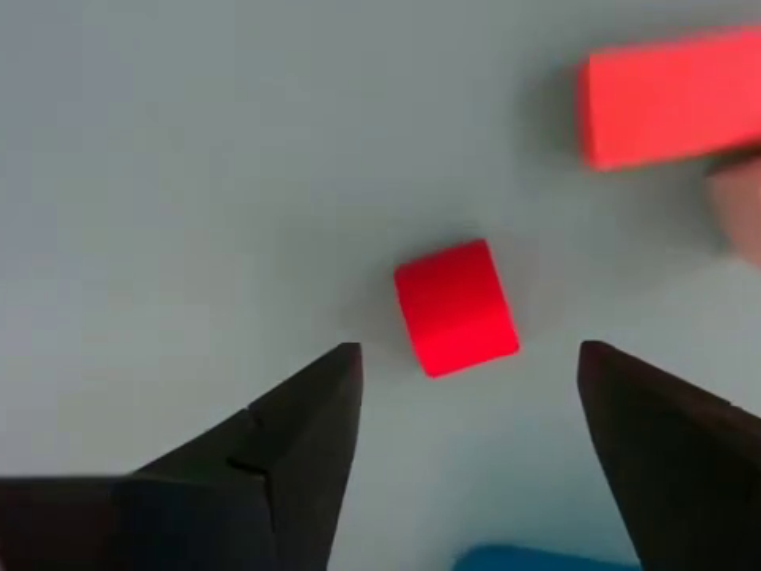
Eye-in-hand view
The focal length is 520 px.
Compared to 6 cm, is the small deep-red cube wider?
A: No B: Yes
A
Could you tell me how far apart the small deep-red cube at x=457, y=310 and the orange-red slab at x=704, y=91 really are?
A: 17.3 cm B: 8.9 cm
B
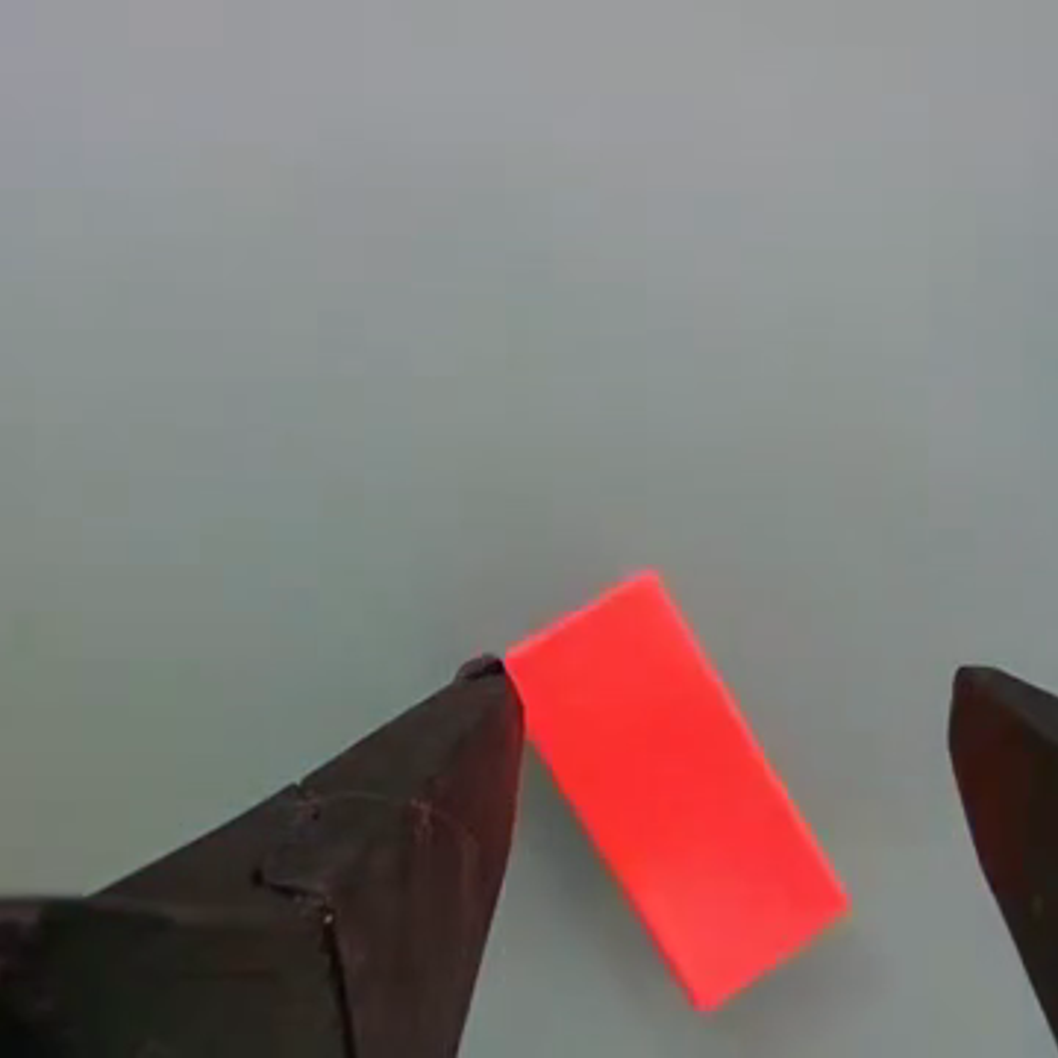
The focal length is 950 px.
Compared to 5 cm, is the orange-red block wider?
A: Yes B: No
B
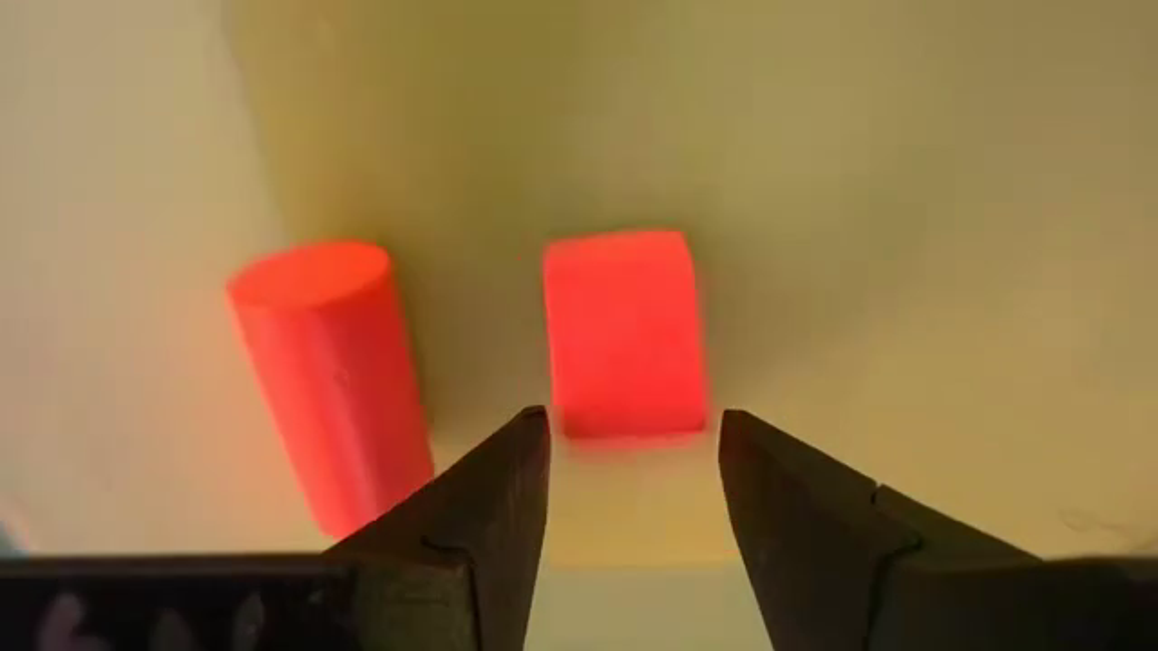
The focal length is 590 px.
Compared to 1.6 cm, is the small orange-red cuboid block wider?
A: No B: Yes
B
